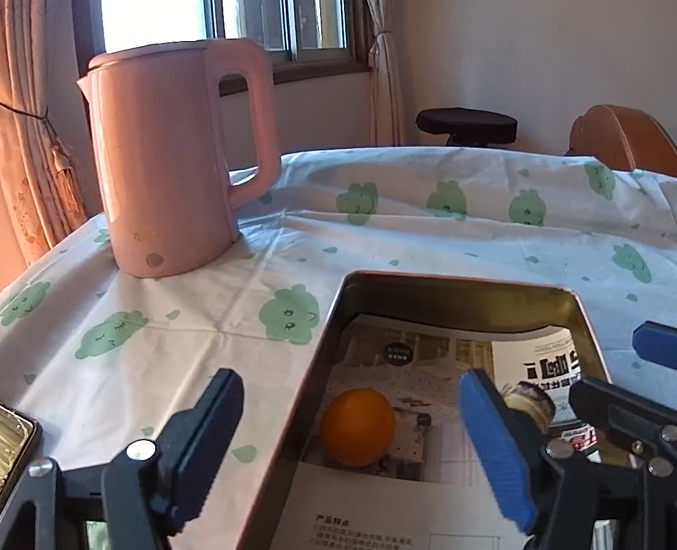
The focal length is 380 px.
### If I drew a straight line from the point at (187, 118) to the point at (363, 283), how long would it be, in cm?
~20.9 cm

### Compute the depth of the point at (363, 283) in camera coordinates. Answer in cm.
It's 23.4 cm away.

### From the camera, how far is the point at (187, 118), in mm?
Somewhere near 286 mm.

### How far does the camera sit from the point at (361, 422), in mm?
About 155 mm.

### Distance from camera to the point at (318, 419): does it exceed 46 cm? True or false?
false

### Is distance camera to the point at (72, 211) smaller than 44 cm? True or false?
false

